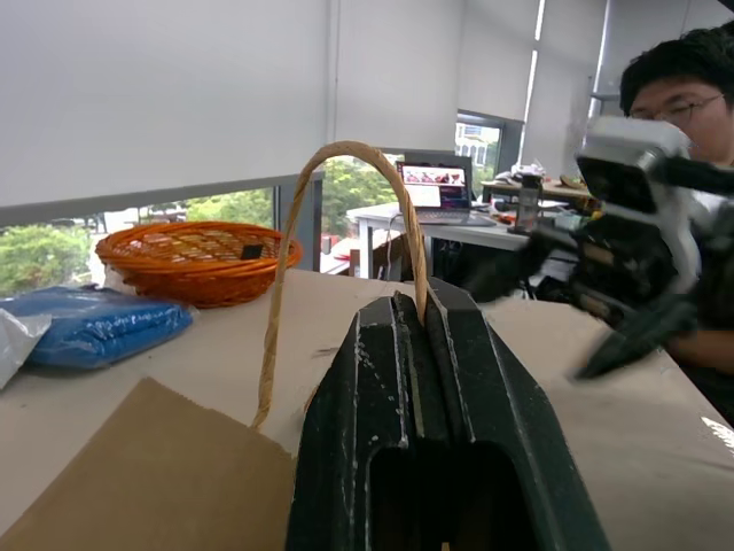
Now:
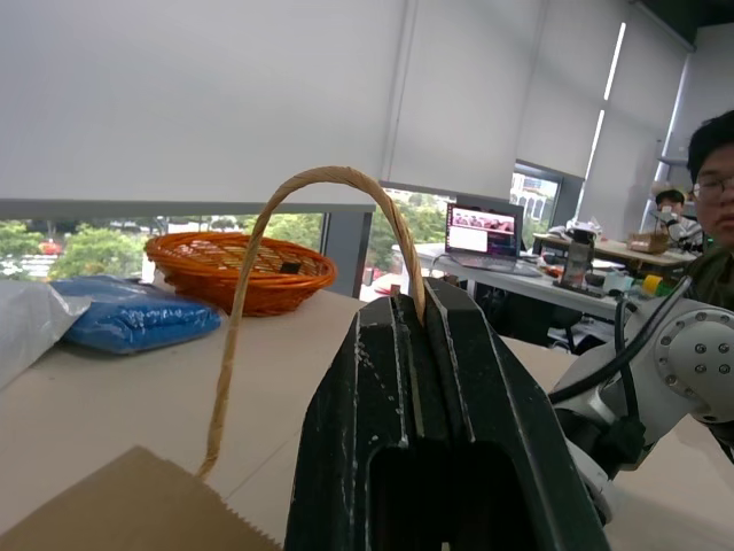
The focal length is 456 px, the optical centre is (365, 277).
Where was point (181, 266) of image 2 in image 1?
[141, 266]
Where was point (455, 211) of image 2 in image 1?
[406, 169]
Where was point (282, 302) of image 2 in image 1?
[252, 288]
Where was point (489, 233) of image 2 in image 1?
[440, 188]
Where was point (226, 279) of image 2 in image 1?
[191, 273]
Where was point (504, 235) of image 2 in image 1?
[455, 188]
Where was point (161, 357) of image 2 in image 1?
[137, 364]
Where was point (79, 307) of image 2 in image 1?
[39, 326]
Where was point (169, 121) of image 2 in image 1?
[95, 107]
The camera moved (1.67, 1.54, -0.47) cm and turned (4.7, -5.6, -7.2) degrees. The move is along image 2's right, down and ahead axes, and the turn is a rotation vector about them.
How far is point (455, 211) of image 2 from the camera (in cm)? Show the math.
Same point in image 1: (406, 169)
Lens distortion: small
Without the rotation = (406, 169) rotated by (-4.7, 5.6, 7.2) degrees = (461, 215)
Disparity in x = 461 - 455 = 6 px, too small to triangulate
Depth ≈ 161.6 cm
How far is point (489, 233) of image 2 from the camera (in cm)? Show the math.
Same point in image 1: (440, 188)
Lens distortion: small
Without the rotation = (440, 188) rotated by (-4.7, 5.6, 7.2) degrees = (494, 238)
Disparity in x = 494 - 489 = 5 px, too small to triangulate
Depth ≈ 162.1 cm
